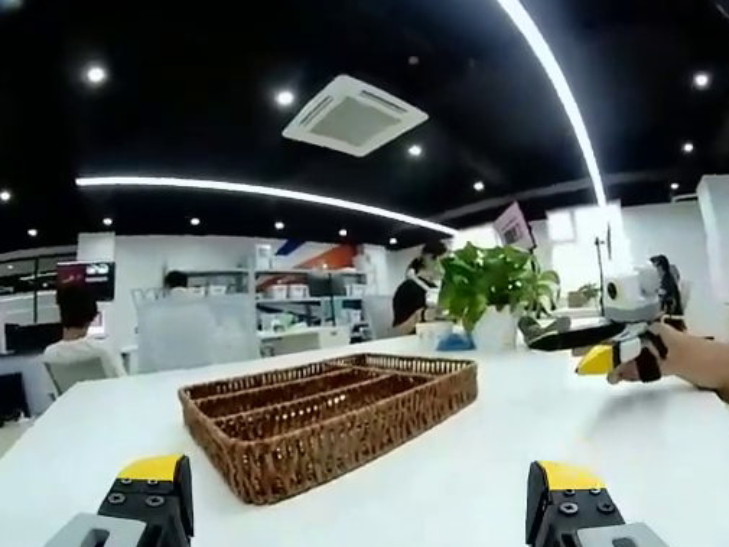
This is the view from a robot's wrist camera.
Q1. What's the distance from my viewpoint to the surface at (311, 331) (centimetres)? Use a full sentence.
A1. The estimated depth of the surface at (311, 331) from the camera is 300.0 centimetres.

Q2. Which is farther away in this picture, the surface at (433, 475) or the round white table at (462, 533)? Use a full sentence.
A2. Out of the surface at (433, 475) and the round white table at (462, 533), the one further from the camera is the surface at (433, 475).

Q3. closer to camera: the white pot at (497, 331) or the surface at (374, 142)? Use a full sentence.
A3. Of the surface at (374, 142) and the white pot at (497, 331), the one nearer the lens is the white pot at (497, 331).

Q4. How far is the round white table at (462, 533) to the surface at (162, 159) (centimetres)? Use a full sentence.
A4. The estimated distance from the surface at (162, 159) to the round white table at (462, 533) is 339.6 centimetres.

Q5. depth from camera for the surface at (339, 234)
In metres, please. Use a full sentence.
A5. Seen from the camera, the surface at (339, 234) lies at a depth of 5.070 metres.

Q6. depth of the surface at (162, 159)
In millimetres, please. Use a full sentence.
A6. Along the camera's viewing axis, the surface at (162, 159) is 2438 millimetres out.

